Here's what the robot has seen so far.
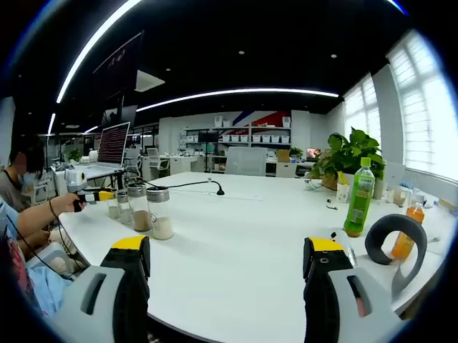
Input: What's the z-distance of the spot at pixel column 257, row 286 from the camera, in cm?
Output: around 19 cm
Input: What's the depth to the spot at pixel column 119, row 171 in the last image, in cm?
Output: around 61 cm
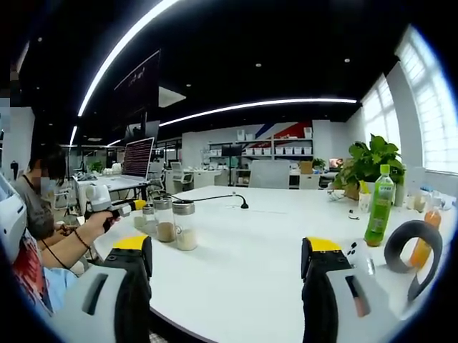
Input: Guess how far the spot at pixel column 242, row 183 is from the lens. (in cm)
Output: around 537 cm
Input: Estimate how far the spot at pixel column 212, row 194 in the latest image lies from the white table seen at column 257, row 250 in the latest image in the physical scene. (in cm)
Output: around 72 cm
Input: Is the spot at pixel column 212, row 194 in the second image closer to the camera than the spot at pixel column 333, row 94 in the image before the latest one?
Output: yep
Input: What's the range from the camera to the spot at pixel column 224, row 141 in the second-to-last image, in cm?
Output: around 556 cm
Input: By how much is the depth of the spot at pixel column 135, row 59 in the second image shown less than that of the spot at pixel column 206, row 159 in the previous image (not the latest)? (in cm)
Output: 271 cm
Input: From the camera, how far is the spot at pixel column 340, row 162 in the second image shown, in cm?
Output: around 271 cm
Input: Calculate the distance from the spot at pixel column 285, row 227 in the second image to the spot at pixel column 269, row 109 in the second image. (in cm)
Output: around 504 cm
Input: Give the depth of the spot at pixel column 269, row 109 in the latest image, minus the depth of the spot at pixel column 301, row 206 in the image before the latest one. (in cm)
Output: 421 cm
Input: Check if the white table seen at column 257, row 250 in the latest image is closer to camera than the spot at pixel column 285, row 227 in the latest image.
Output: yep
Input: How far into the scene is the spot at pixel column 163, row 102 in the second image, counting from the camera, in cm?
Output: around 335 cm
